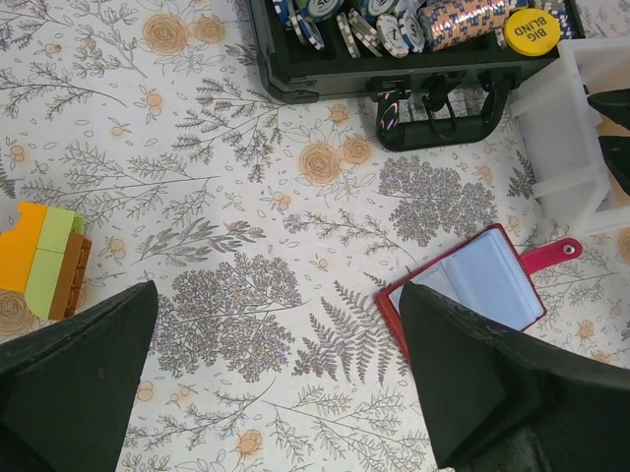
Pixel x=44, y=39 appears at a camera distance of 0.343 meters.
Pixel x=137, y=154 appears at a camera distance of 0.349 meters.
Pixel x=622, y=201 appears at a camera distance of 0.466 meters.
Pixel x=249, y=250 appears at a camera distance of 0.363 meters.
